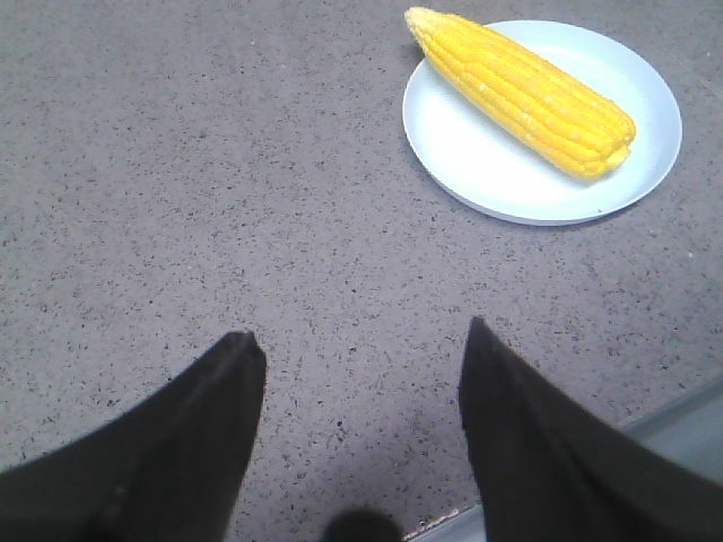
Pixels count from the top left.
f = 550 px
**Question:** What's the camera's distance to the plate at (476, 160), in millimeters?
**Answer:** 380 millimeters

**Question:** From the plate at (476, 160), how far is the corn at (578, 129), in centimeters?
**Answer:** 6.9 centimeters

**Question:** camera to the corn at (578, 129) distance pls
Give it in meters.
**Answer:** 0.340 meters

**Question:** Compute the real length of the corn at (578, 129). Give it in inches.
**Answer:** 7.0 inches

